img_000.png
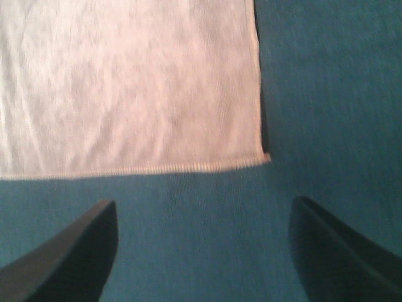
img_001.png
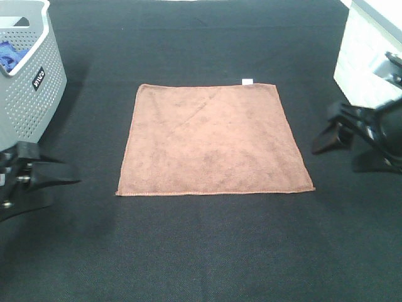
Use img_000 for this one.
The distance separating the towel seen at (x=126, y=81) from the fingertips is 18.1 cm.
